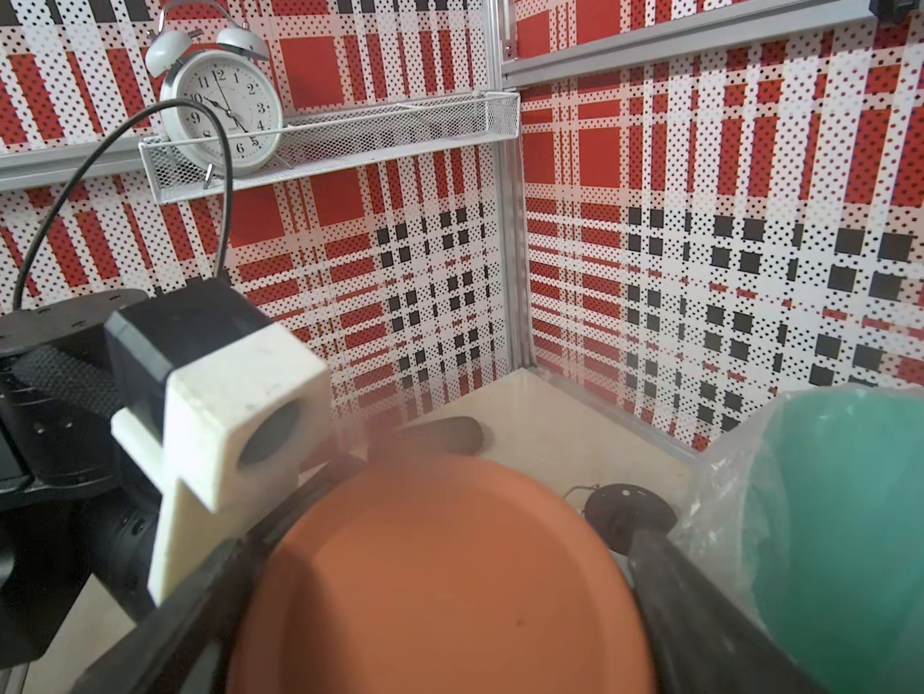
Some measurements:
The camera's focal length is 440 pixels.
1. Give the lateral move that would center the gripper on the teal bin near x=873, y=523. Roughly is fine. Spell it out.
Twenty-four centimetres right.
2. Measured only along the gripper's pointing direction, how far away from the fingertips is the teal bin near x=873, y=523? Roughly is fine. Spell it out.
Eleven centimetres.
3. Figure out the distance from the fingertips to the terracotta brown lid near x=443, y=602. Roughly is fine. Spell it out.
One centimetre.
